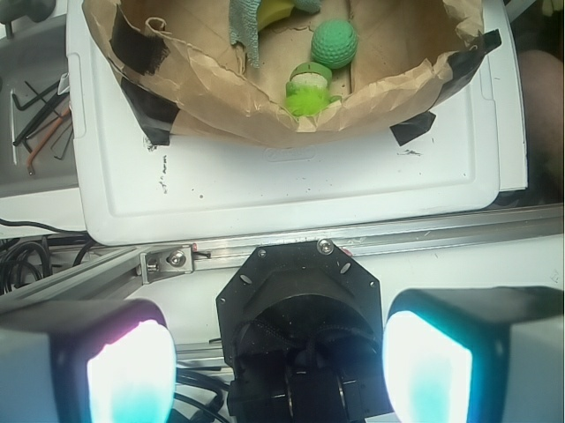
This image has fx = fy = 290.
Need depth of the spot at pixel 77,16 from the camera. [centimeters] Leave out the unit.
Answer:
29
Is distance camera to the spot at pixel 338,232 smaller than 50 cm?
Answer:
Yes
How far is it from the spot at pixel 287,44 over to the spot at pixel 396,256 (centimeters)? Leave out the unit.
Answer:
24
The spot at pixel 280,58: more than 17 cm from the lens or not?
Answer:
Yes
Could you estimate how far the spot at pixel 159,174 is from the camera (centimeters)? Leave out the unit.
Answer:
30
